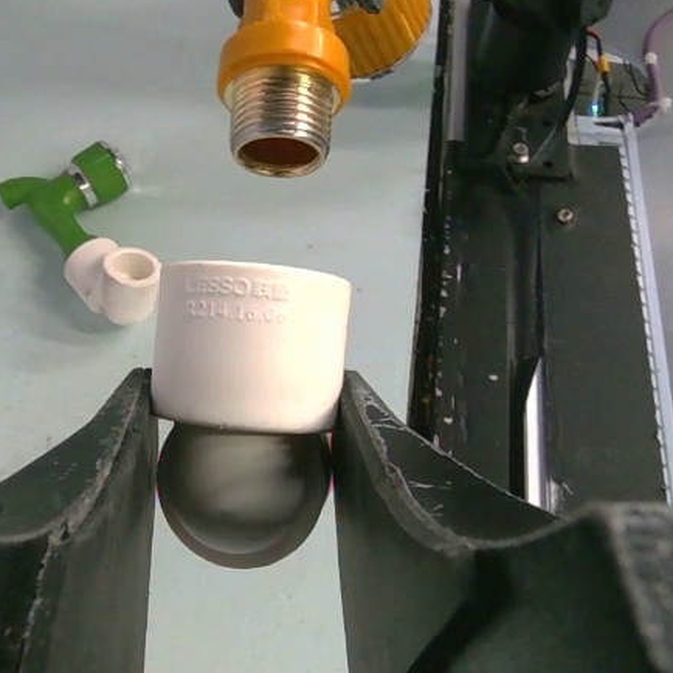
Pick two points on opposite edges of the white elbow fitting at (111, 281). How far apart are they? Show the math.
True size ≈ 4.1 cm
Opposite edges: (96, 312), (128, 248)
Size in pixels = √((128 - 96)² + (312 - 248)²) = 72 px
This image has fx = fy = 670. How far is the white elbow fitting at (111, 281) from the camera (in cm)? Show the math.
Depth = focal length · true size / size in pixels = 670 · 4.1 / 72 = 38.2 cm
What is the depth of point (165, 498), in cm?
12.2
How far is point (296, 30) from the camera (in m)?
0.12
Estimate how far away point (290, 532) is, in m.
0.12
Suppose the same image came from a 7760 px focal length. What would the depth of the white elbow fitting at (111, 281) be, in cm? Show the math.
Depth = focal length · true size / size in pixels = 7760 · 4.1 / 72 = 441.9 cm
